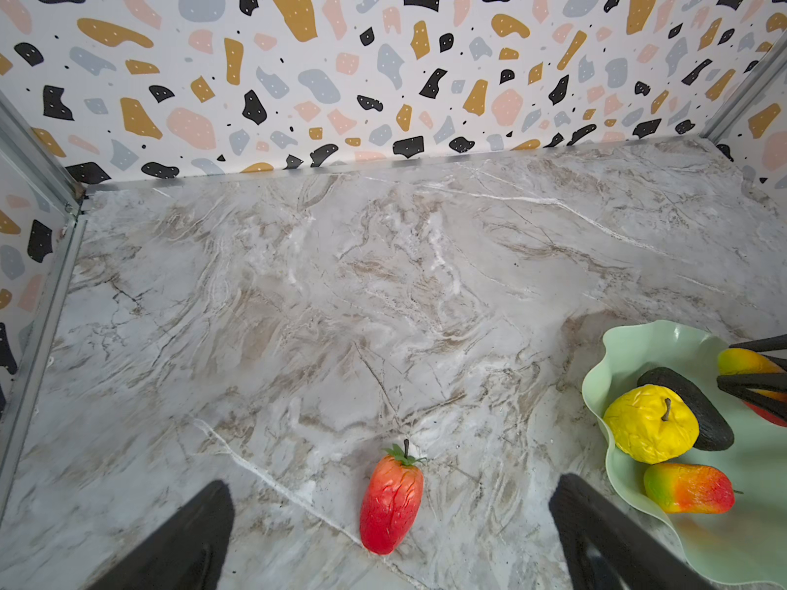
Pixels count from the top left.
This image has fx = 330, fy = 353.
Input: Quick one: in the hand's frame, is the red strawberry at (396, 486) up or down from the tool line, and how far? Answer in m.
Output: 0.161 m down.
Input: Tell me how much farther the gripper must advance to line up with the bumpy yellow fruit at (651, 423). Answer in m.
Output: 0.163 m.
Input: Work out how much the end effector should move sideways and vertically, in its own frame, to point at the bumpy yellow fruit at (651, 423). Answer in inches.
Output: 9.6 in right / 5.3 in down.
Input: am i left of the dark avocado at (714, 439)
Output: Yes.
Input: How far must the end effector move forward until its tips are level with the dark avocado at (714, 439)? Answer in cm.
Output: 17.0 cm.
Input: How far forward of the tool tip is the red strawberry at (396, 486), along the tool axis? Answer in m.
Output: 0.124 m.
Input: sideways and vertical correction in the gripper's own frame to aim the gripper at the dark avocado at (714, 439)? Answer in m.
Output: 0.319 m right / 0.162 m down.
